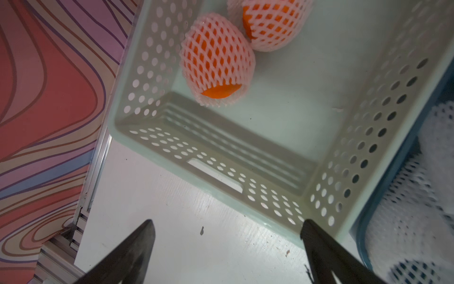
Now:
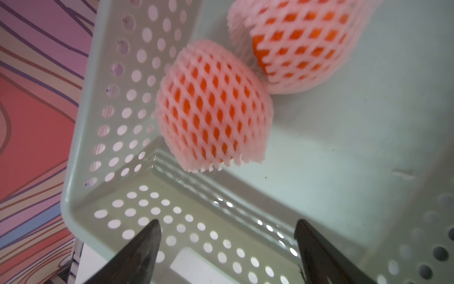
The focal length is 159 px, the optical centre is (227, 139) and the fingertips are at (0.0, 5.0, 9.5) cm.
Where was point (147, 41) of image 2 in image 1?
[172, 12]
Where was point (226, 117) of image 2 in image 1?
[227, 51]
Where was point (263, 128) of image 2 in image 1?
[248, 66]
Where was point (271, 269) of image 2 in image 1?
[254, 180]
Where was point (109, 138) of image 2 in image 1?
[142, 77]
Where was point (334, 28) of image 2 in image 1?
[287, 4]
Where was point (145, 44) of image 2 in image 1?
[171, 14]
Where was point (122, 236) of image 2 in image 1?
[152, 144]
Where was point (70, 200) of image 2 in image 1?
[115, 115]
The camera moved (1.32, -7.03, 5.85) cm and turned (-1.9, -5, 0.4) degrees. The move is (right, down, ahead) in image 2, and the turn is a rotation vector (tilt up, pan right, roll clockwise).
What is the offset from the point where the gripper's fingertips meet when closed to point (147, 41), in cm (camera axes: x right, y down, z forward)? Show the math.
Match in image 1: (172, 12)
Lens distortion: small
Without the rotation = (172, 12) rotated by (1.9, 5, -0.4) degrees = (185, 7)
Shift in x = 185 - 147 = 38 px
Pixels from centre = 185 - 227 = -42 px
Depth = (focal length × move right - pixels from centre × move ahead) / shift = (159 × 1.32 - (-42) × 5.85) / 38 = (209.88 - (-245.7)) / 38 = 455.58 / 38 = 12.0 cm
Right of the camera ≈ -6.1 cm
Down from the camera ≈ -7.0 cm
From the fingertips = (right, down, depth) - fingertips = (-6.1, -7.0, 12.0) - (0.0, 5.0, 9.5) = (-6.1, -12.0, 2.5) cm
Between the fingers? no
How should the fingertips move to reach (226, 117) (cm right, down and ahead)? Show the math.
Match in image 1: (227, 51)
Lens distortion: small, but non-square pixels can throw off triangulation
Depth by eye ≈ 8.5 cm
Right of the camera = (x - centre x) × depth / focal length = (226 - 227) × 8.5 / 159 = -0.1 cm
Down from the camera = (y - centre y) × depth / focal length = (117 - 139) × 8.5 / 159 = -1.2 cm
From the fingertips = (right, down, depth) - fingertips = (-0.1, -1.2, 8.5) - (0.0, 5.0, 9.5) = (-0.1, -6.2, -1.0) cm
Between the fingers? no
